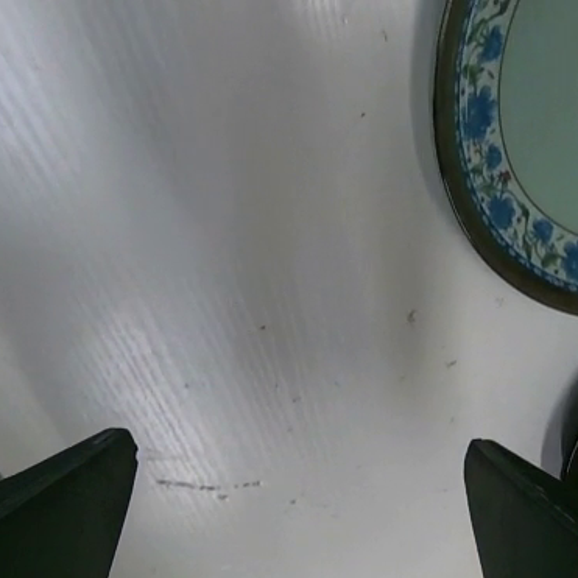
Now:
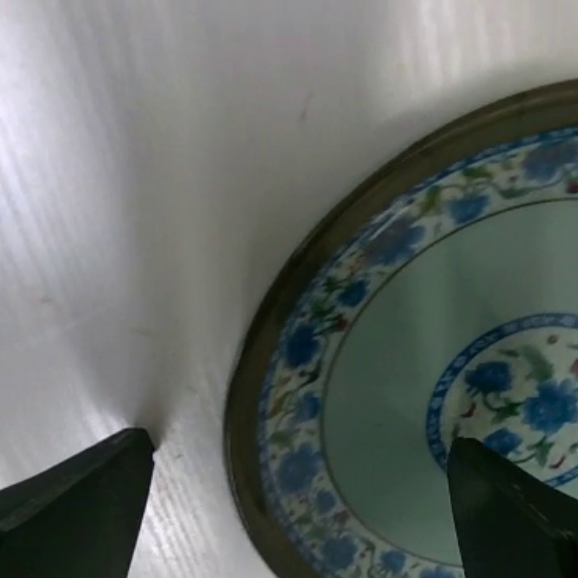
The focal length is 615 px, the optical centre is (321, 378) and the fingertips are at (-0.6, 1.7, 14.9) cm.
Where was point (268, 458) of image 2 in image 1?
[459, 92]
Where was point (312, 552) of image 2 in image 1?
[482, 205]
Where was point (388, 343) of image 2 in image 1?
out of view
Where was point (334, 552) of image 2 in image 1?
[497, 211]
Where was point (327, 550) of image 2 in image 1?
[492, 208]
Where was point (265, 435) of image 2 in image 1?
[460, 63]
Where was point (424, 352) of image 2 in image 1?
out of view
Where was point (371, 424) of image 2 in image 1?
[542, 72]
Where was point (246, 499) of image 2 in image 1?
[441, 128]
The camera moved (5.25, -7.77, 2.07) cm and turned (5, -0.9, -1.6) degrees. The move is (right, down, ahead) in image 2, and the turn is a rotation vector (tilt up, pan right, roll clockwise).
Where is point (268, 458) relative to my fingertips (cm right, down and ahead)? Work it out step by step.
Match in image 1: (459, 92)
Lens distortion: small
With the camera's turn undone = (459, 92) rotated by (-5, 0.9, 1.6) degrees = (471, 158)
Parallax in y = 158 - 458 = -300 px
Pixels from centre = 158 - 378 = -220 px
Depth = (focal length · move down - pixels from centre · move ahead) / parallax = (615 · (-7.77) - (-220) · 2.07) / (-300) = (-4778.55 - (-455.4)) / (-300) = -4323.15 / (-300) = 14.4 cm
Right of the camera = (x - centre x) · depth / focal length = (268 - 321) · 14.4 / 615 = -1.2 cm
Down from the camera = (y - centre y) · depth / focal length = (458 - 378) · 14.4 / 615 = 1.9 cm
From the fingertips = (right, down, depth) - fingertips = (-1.2, 1.9, 14.4) - (-0.6, 1.7, 14.9) = (-0.6, 0.2, -0.5) cm
Between the fingers? yes
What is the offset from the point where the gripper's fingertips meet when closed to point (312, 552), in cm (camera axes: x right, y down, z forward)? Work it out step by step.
Match in image 1: (482, 205)
Lens distortion: small
With the camera's turn undone = (482, 205) rotated by (-5, 0.9, 1.6) degrees = (493, 266)
Parallax in y = 266 - 552 = -286 px
Pixels from centre = 266 - 378 = -112 px
Depth = (focal length · move down - pixels from centre · move ahead) / parallax = (615 · (-7.77) - (-112) · 2.07) / (-286) = (-4778.55 - (-231.84)) / (-286) = -4546.71 / (-286) = 15.9 cm
Right of the camera = (x - centre x) · depth / focal length = (312 - 321) · 15.9 / 615 = -0.2 cm
Down from the camera = (y - centre y) · depth / focal length = (552 - 378) · 15.9 / 615 = 4.5 cm
From the fingertips = (right, down, depth) - fingertips = (-0.2, 4.5, 15.9) - (-0.6, 1.7, 14.9) = (0.4, 2.8, 1.0) cm
Between the fingers? no
